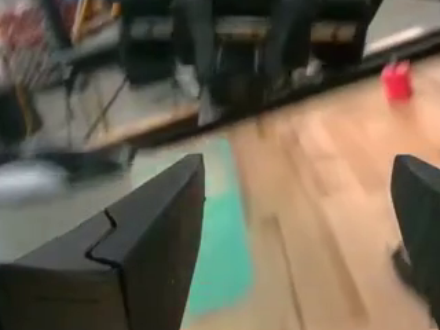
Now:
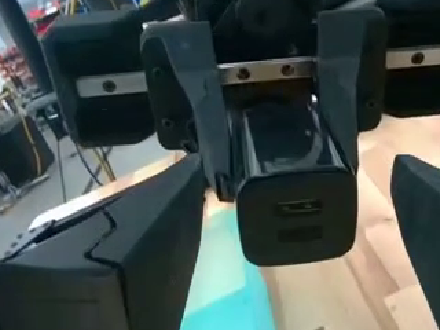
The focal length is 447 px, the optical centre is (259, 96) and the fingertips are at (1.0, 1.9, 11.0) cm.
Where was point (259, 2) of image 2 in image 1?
out of view
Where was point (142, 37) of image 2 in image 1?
[173, 0]
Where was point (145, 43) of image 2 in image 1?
[174, 4]
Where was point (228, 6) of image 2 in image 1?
out of view
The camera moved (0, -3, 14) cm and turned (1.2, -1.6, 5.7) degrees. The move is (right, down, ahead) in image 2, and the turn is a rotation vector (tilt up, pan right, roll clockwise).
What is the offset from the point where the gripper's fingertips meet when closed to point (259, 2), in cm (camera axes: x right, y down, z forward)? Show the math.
In image 1: out of view, so can't triangulate
Depth by eye ~ 20.1 cm
Right of the camera = (x - centre x) * depth / focal length = (259 - 259) * 20.1 / 447 = 0.0 cm
Down from the camera = (y - centre y) * depth / focal length = (2 - 96) * 20.1 / 447 = -4.2 cm
From the fingertips = (right, down, depth) - fingertips = (0.0, -4.2, 20.1) - (1.0, 1.9, 11.0) = (-1.0, -6.1, 9.1) cm
Is that point where the fingertips would close? no
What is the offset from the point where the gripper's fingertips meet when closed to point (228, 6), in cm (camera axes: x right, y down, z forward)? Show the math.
In image 1: out of view, so can't triangulate
Depth by eye ~ 20.5 cm
Right of the camera = (x - centre x) * depth / focal length = (228 - 259) * 20.5 / 447 = -1.4 cm
Down from the camera = (y - centre y) * depth / focal length = (6 - 96) * 20.5 / 447 = -4.1 cm
From the fingertips = (right, down, depth) - fingertips = (-1.4, -4.1, 20.5) - (1.0, 1.9, 11.0) = (-2.4, -6.0, 9.5) cm
Is that point where the fingertips would close? no
